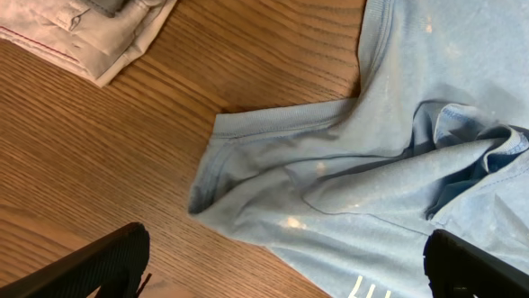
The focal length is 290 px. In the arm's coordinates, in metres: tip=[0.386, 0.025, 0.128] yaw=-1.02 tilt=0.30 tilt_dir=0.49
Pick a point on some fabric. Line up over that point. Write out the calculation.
Fabric: pixel (333, 180)
Where the gripper would land: (284, 154)
Offset right in the image ≈ 0.037 m
Offset up in the image ≈ -0.019 m
Image right, in the arm's axes = (cos(yaw), sin(yaw)) = (cos(-1.02), sin(-1.02)) = (0.523, -0.852)
Image up, in the arm's axes = (-sin(yaw), cos(yaw)) = (0.852, 0.523)
Move = offset right × image right + offset up × image up = 0.037 × (0.523, -0.852) + (-0.019) × (0.852, 0.523) = (0.003, -0.041) m
Goal = tip + move = (0.386, 0.025) + (0.003, -0.041) = (0.389, -0.016) m
Length of the move = √(0.003² + (-0.041)²) = 0.041 m
Lined up before moving (within 0.02 m)? 0.041 ≥ 0.02, so no
